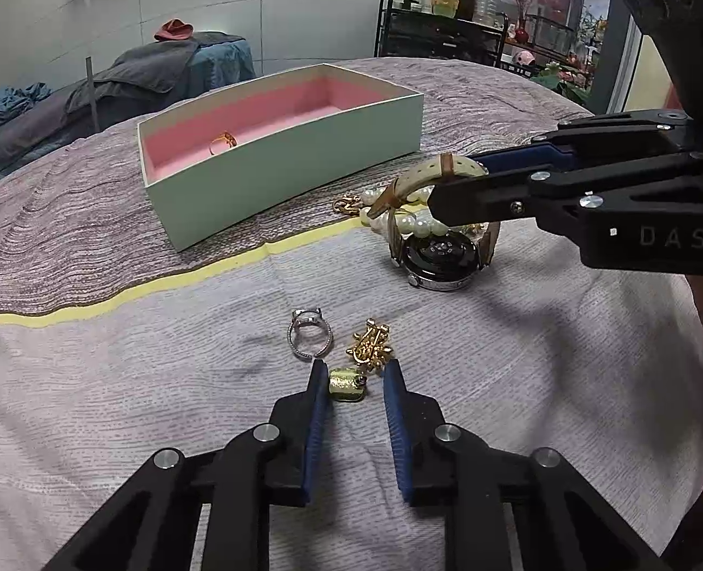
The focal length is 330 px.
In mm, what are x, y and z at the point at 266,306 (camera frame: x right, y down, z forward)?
(-39, 10, 149)

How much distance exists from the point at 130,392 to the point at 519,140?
34.8 cm

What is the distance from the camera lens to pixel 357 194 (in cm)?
20.9

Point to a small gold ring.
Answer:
(350,385)

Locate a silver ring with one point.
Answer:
(309, 335)

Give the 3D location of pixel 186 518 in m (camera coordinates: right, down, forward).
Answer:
(-0.038, 0.054, 0.056)

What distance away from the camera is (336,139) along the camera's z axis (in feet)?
0.649

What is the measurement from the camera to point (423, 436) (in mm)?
80

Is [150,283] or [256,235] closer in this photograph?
[150,283]

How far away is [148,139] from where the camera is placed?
0.238m

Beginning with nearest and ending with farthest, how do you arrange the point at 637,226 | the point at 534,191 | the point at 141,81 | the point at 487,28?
the point at 637,226 → the point at 534,191 → the point at 141,81 → the point at 487,28

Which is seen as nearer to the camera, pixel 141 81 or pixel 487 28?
pixel 141 81

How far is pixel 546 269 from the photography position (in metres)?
0.154

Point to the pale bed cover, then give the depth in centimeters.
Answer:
(85,422), 9.7 centimeters

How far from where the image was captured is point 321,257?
17.1 centimetres

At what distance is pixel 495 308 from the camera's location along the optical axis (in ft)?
0.465

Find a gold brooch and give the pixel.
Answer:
(370,347)

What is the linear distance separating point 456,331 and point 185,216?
0.155 metres

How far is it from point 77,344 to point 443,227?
19.7 cm

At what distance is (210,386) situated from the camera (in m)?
0.119

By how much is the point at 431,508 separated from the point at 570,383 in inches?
2.94
